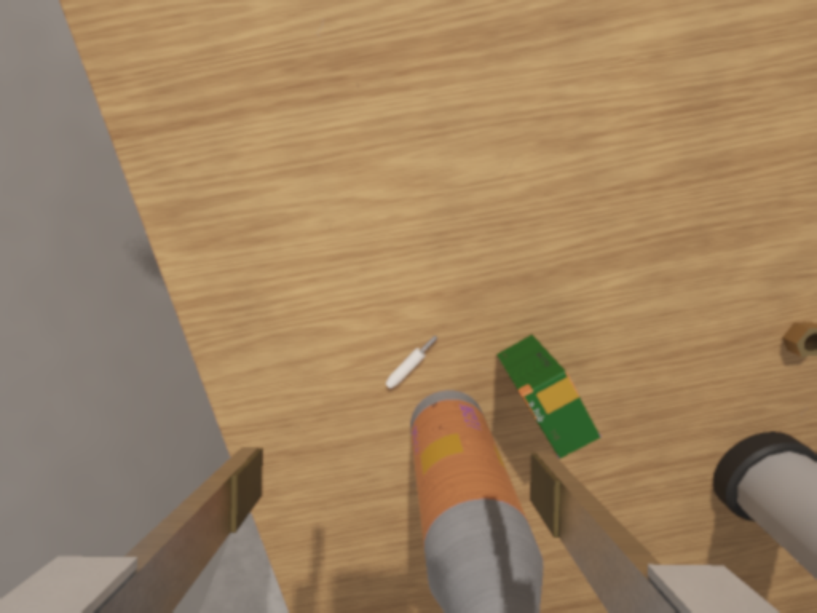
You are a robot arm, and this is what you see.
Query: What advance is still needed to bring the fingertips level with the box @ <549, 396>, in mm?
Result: 124 millimetres
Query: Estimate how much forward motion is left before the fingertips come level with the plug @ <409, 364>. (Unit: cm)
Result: 17.6 centimetres
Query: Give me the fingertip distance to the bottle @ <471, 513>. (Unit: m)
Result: 0.095 metres
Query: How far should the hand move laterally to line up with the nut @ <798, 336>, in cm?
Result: 33.1 centimetres to the right
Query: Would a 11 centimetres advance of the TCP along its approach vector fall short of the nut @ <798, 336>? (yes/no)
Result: yes
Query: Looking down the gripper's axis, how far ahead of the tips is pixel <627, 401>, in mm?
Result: 207 millimetres
